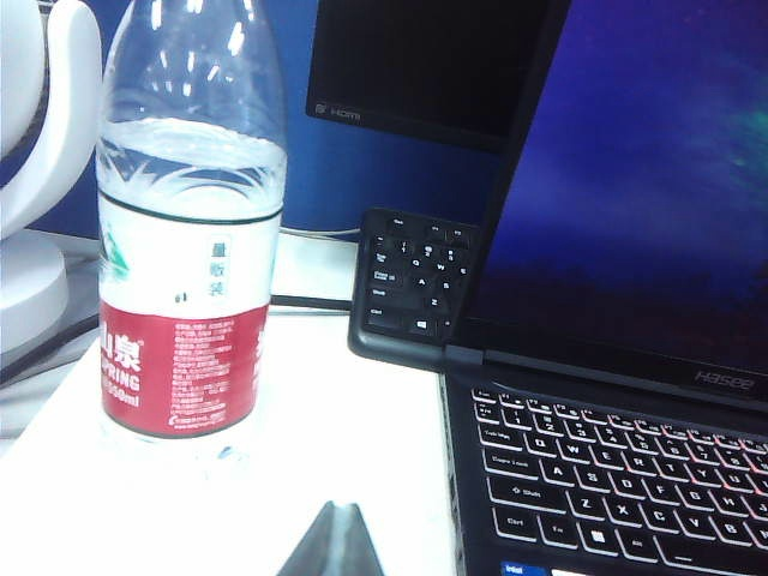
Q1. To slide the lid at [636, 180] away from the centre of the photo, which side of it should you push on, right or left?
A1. Left

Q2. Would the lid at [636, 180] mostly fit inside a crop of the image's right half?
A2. Yes

